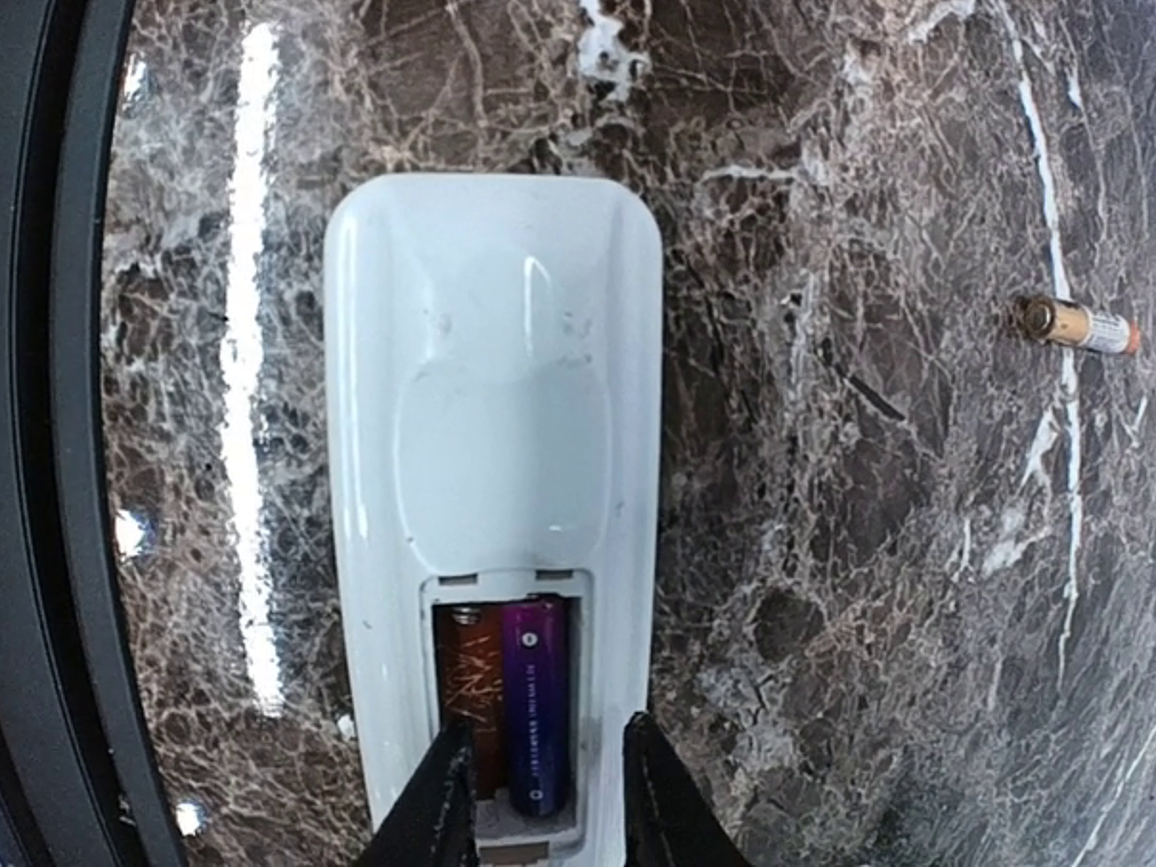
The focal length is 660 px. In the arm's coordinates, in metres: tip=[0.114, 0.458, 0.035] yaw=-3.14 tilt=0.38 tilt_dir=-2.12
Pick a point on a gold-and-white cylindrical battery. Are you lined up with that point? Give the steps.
Gold-and-white cylindrical battery: pixel (1051, 320)
Going straight down, the gripper lands at: (549, 742)
Offset right in the picture: about 0.119 m
Offset up in the picture: about 0.068 m
Picture right, in the arm's axes = (cos(yaw), sin(yaw)) = (cos(-3.14), sin(-3.14)) = (-1.000, -0.002)
Picture up, in the arm's axes = (-sin(yaw), cos(yaw)) = (0.002, -1.000)
Move = offset right * picture right + offset up * picture up = 0.119 * (-1.000, -0.002) + 0.068 * (0.002, -1.000) = (-0.119, -0.068) m
Target = tip + move = (0.114, 0.458) + (-0.119, -0.068) = (-0.005, 0.390) m
Distance to move = sqrt((-0.119)^2 + (-0.068)^2) = 0.137 m
Lined up (within 0.02 m)? 0.137 >= 0.02, so no
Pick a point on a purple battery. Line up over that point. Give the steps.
Purple battery: pixel (536, 622)
Going straight down, the gripper lands at: (549, 742)
Offset right in the picture: about -0.002 m
Offset up in the picture: about 0.022 m
Picture right, in the arm's axes = (cos(yaw), sin(yaw)) = (cos(-3.14), sin(-3.14)) = (-1.000, -0.002)
Picture up, in the arm's axes = (-sin(yaw), cos(yaw)) = (0.002, -1.000)
Move = offset right * picture right + offset up * picture up = -0.002 * (-1.000, -0.002) + 0.022 * (0.002, -1.000) = (0.002, -0.022) m
Target = tip + move = (0.114, 0.458) + (0.002, -0.022) = (0.116, 0.436) m
Distance to move = sqrt(0.002^2 + (-0.022)^2) = 0.022 m
Lined up to begin with (within 0.02 m)? 0.022 >= 0.02, so no
